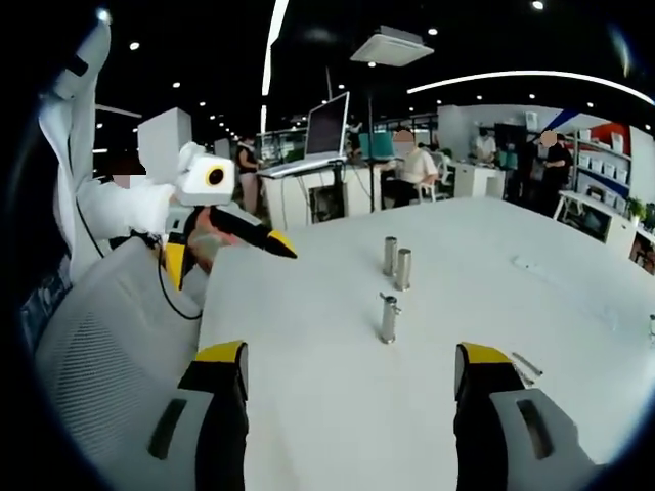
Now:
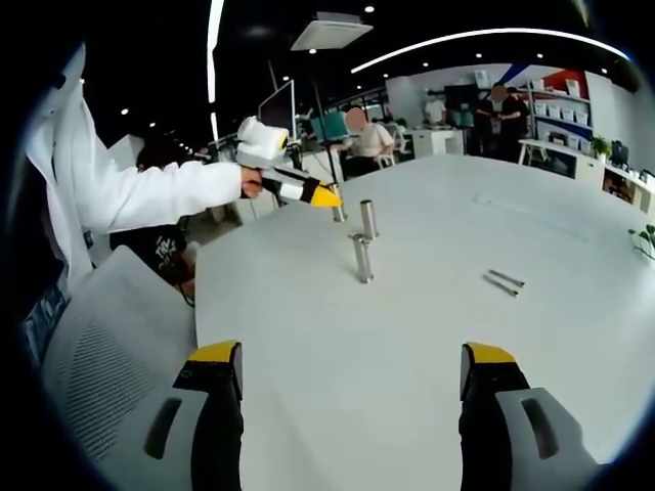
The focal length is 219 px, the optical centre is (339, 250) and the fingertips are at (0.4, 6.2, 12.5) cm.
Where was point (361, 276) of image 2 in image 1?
[383, 335]
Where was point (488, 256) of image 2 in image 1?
[512, 332]
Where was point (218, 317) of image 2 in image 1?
[227, 334]
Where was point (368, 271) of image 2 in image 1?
[391, 331]
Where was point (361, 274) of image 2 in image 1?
[383, 333]
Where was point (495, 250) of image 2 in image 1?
[520, 326]
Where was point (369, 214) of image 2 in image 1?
[405, 265]
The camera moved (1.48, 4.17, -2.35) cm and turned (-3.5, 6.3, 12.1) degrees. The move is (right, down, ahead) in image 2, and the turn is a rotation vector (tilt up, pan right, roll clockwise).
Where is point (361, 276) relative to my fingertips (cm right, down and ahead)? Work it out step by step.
Same point in image 1: (383, 335)
Lens distortion: too large to triangulate
Depth by eye ≈ 26.8 cm
Right of the camera = (x - centre x) · depth / focal length = (361 - 339) · 26.8 / 219 = 2.7 cm
Down from the camera = (y - centre y) · depth / focal length = (276 - 250) · 26.8 / 219 = 3.2 cm
From the fingertips = (right, down, depth) - fingertips = (2.7, 3.2, 26.8) - (0.4, 6.2, 12.5) = (2.3, -3.0, 14.3) cm
Would closing now pinch that exact spot? no
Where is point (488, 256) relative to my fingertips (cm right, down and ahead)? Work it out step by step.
Same point in image 1: (512, 332)
Lens distortion: too large to triangulate
Depth by eye ≈ 25.3 cm
Right of the camera ≈ 20.8 cm
Down from the camera ≈ 0.8 cm
From the fingertips = (right, down, depth) - fingertips = (20.8, 0.8, 25.3) - (0.4, 6.2, 12.5) = (20.4, -5.4, 12.8) cm
Would closing now pinch that exact spot? no
